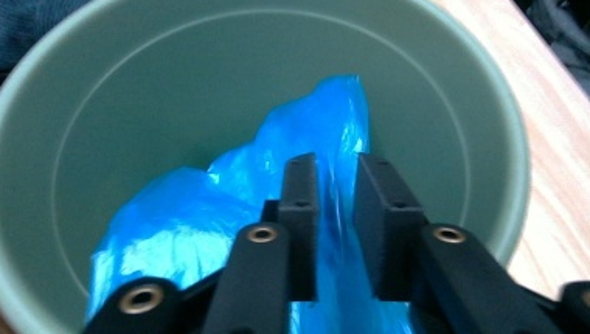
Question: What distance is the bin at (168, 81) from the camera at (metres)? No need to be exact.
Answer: 0.19 metres

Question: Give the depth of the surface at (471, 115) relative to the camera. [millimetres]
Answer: 161 millimetres

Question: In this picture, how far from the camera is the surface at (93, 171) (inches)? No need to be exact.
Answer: 7 inches

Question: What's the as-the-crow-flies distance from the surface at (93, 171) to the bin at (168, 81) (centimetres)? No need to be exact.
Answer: 6 centimetres

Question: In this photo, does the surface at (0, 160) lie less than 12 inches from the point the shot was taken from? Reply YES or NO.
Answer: YES

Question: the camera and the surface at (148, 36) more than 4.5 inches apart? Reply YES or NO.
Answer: YES

